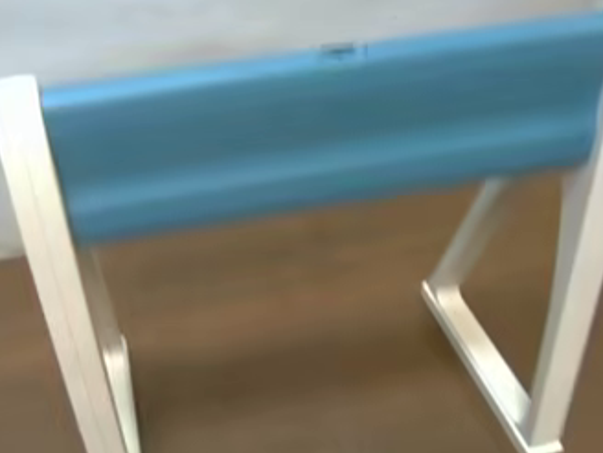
[request] Is the width of the blue cloth at pixel (x=193, y=146) above 10 cm?
1. No
2. Yes
[reply] 1
